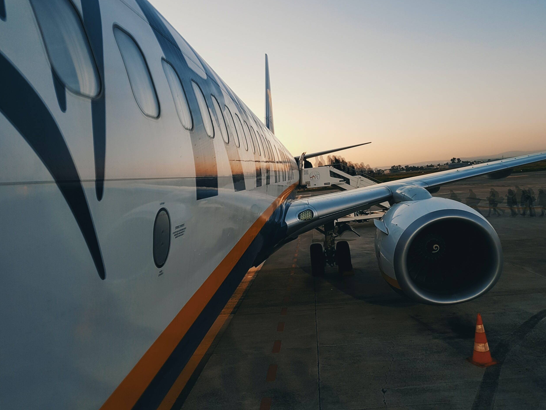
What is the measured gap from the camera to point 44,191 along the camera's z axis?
3.89 ft

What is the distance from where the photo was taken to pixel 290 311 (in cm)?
781

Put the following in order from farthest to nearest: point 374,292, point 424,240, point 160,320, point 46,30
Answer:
point 374,292 → point 424,240 → point 160,320 → point 46,30

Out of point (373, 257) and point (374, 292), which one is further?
point (373, 257)

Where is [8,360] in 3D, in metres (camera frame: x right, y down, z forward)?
(-0.69, 0.41, 1.04)

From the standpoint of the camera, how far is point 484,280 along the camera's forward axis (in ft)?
19.3

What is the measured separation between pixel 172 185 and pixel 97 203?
2.55ft

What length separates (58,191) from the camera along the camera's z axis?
4.10 ft

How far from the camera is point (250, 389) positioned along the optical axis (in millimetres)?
4937

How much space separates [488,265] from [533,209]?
58.7 feet

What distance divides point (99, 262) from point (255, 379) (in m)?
4.28

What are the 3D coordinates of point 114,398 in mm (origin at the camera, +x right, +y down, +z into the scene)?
(-636, 774, 1582)

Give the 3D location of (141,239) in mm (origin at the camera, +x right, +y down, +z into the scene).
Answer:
(-611, 158, 1826)

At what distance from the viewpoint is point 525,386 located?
4574 millimetres

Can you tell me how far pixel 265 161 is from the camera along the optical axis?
24.4 ft

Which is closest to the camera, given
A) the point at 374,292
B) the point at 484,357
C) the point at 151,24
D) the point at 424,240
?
the point at 151,24

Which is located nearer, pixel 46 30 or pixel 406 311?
pixel 46 30

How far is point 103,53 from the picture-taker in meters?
1.73

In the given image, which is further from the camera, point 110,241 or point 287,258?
point 287,258

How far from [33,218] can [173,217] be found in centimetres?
112

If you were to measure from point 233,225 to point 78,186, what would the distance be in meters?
2.52

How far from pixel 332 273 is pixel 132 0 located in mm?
9329

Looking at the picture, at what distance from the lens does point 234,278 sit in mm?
3927
